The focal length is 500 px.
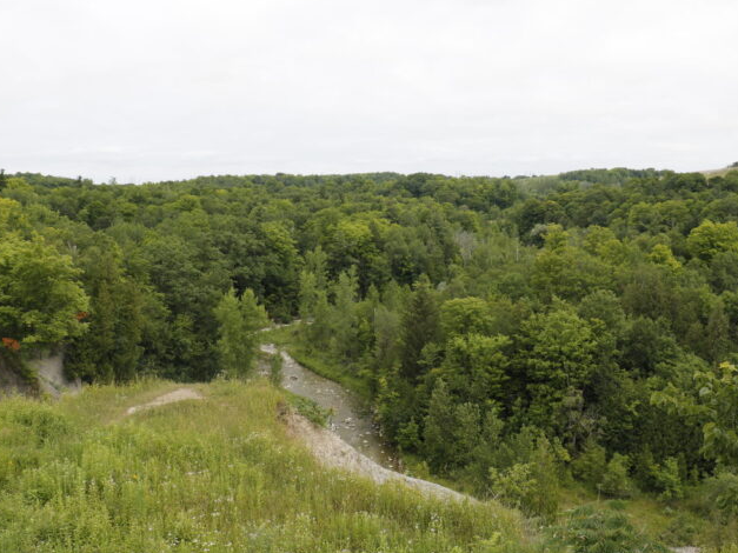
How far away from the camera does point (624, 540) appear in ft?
19.6

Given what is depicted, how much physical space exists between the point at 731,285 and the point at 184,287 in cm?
4031

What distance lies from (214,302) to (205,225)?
2547 centimetres

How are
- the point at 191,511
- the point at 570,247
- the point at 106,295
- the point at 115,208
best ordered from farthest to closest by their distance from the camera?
the point at 115,208 → the point at 570,247 → the point at 106,295 → the point at 191,511

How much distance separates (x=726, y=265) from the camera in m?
41.3

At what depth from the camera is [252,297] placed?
3674cm

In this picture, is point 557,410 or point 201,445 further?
point 557,410

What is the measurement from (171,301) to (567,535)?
3321cm

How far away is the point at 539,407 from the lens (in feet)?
97.3

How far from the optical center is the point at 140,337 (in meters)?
28.7

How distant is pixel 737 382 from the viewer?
221 inches

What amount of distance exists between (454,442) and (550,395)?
6.30 metres

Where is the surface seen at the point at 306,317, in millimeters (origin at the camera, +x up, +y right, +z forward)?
(-4335, -6713, 53447)

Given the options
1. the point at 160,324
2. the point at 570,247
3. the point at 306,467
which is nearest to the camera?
the point at 306,467

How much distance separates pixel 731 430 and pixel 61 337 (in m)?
23.2

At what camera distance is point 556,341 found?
97.1 ft

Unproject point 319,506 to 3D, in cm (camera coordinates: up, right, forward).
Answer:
(-340, -74, 742)

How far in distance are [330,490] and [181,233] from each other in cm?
5114

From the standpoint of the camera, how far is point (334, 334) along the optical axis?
4820 cm

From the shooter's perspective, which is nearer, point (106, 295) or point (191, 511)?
point (191, 511)

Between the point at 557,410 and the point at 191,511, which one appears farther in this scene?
the point at 557,410

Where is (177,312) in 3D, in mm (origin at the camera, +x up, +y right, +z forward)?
(-2603, -13921, 35757)

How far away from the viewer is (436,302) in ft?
122
